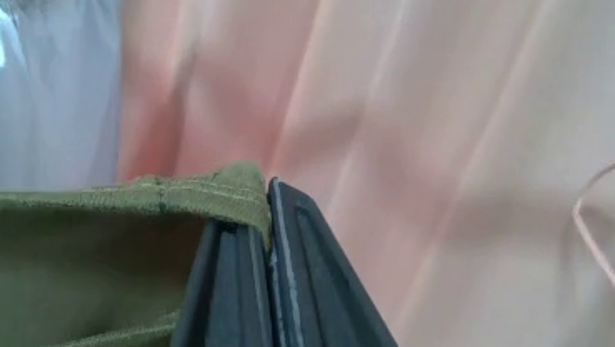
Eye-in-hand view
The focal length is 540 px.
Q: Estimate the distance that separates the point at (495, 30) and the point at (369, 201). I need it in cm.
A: It comes to 15.8 centimeters.
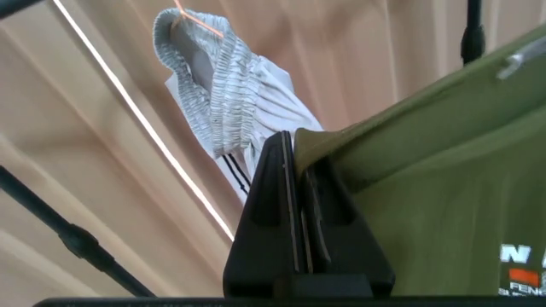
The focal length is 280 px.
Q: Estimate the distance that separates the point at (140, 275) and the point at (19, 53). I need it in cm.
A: It comes to 53.5 centimeters.
